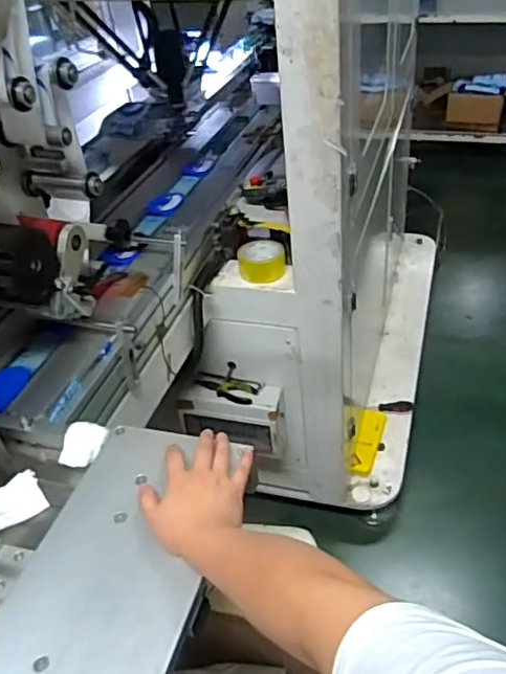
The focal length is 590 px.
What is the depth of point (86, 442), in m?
0.728
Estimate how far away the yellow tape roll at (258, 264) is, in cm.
124.5
